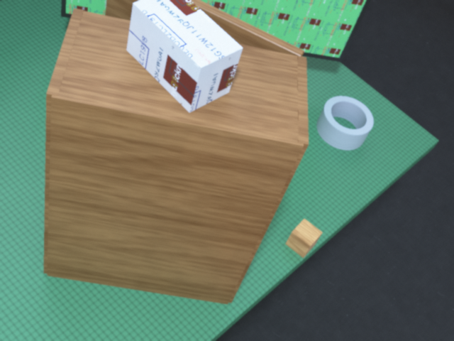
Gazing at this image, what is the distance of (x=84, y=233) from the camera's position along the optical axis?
95.8 centimetres

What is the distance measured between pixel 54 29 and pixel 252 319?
34.79 inches

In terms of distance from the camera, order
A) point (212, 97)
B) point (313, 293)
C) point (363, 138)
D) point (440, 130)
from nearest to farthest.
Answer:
point (212, 97) → point (363, 138) → point (313, 293) → point (440, 130)

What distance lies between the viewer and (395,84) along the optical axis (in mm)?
2479

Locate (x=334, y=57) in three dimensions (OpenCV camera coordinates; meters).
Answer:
(0.223, -0.234, 1.394)

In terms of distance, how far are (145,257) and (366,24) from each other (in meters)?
1.934

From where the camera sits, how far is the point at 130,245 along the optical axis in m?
0.976

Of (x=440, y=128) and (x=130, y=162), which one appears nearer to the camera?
(x=130, y=162)

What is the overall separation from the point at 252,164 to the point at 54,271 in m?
0.412

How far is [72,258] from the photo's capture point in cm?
101.3

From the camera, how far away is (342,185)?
4.299 feet

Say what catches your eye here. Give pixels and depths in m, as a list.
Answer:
- box [183, 50]: 0.732 m

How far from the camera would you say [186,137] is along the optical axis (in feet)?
2.579

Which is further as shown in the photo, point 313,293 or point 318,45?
point 313,293

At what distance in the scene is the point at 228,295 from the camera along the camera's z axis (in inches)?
42.33

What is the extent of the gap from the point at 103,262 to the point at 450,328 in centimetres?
122.4

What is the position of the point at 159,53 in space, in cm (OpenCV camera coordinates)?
(-7.7, -13.3, 76.9)

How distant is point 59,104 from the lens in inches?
29.71
